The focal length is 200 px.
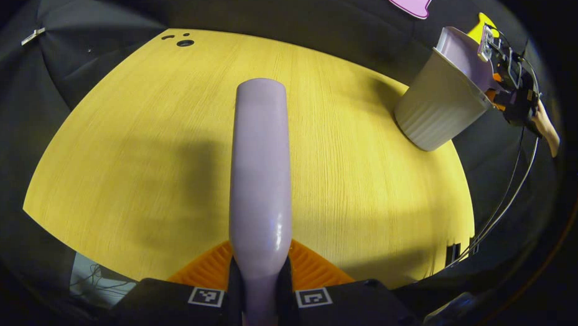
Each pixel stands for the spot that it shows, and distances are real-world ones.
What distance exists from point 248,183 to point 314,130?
0.963 ft

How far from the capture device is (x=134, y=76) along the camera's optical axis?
0.33 meters

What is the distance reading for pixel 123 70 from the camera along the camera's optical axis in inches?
12.85

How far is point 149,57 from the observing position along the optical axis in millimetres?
374

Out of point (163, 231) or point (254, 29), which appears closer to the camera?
point (163, 231)

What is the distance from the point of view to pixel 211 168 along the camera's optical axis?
28.4 cm

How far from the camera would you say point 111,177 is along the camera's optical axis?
218mm

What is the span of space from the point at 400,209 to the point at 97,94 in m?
0.73

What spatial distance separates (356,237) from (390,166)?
0.20 meters

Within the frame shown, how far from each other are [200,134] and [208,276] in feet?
0.91

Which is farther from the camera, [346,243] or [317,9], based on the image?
[317,9]

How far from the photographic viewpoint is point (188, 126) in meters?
0.31

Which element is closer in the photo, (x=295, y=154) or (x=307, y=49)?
(x=295, y=154)

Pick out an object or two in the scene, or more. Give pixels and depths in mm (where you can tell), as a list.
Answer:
- yellow counter (140, 158): 252 mm
- garbage bin (438, 105)
- broom (261, 171): 118 mm

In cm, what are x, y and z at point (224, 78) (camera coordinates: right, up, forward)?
(-14.0, 21.4, 39.2)

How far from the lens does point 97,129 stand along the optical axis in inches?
9.50

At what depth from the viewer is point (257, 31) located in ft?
1.67

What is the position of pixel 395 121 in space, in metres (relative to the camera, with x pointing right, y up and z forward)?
(0.307, 0.124, 0.497)
